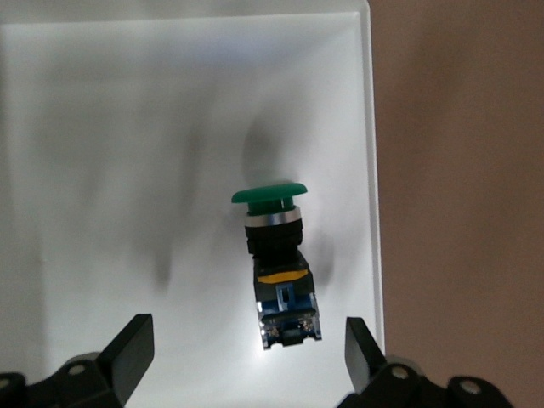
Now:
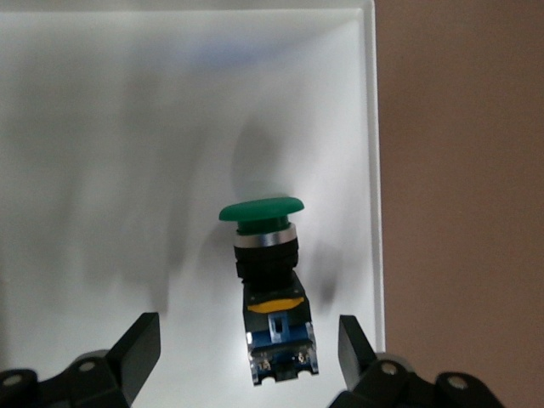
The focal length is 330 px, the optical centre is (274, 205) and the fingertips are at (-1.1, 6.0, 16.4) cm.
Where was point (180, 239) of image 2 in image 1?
[196, 221]
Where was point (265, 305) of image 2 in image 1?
[273, 276]
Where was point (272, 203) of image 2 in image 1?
[278, 188]
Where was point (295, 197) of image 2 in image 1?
[299, 183]
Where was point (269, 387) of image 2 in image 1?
[278, 351]
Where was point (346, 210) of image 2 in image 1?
[348, 196]
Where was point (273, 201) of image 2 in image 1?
[279, 186]
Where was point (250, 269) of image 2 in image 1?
[259, 246]
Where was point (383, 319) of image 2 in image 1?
[382, 301]
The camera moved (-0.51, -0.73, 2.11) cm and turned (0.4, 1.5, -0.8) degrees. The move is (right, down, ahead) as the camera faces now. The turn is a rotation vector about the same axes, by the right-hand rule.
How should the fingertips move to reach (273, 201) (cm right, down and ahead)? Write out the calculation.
Match in image 1: (279, 186)
Lens distortion: small
Without the rotation = (279, 186) rotated by (-0.4, -1.5, 0.8) degrees = (271, 188)
Parallax in y = 188 - 201 = -13 px
Pixels from centre = 188 - 205 = -17 px
Depth = (focal length * move down - pixels from centre * move ahead) / parallax = (330 * (-0.73) - (-17) * 2.11) / (-13) = (-240.9 - (-35.87)) / (-13) = -205.03 / (-13) = 15.8 cm
Right of the camera = (x - centre x) * depth / focal length = (273 - 274) * 15.8 / 330 = 0.0 cm
Down from the camera = (y - centre y) * depth / focal length = (201 - 205) * 15.8 / 330 = -0.2 cm
Offset = (right, down, depth) - fingertips = (0.0, -0.2, 15.8) - (-1.1, 6.0, 16.4) = (1.1, -6.2, -0.6) cm
If I closed now, would that point be between the fingertips? no
